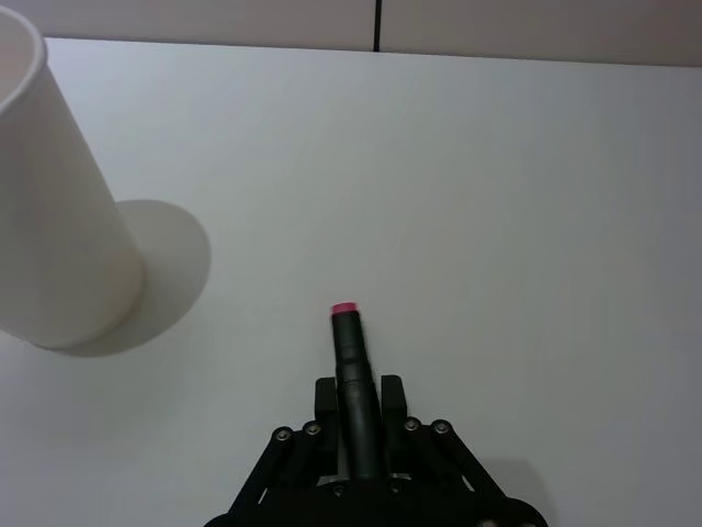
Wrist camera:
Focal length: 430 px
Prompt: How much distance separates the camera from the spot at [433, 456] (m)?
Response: 0.140m

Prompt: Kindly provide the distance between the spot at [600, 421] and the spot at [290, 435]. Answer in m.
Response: 0.136m

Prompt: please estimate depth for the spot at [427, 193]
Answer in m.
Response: 0.257m

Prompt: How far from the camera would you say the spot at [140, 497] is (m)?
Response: 0.169m

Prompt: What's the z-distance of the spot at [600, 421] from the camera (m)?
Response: 0.186m

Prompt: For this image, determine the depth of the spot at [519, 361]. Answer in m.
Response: 0.200m

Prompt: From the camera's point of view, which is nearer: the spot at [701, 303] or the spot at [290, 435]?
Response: the spot at [290, 435]

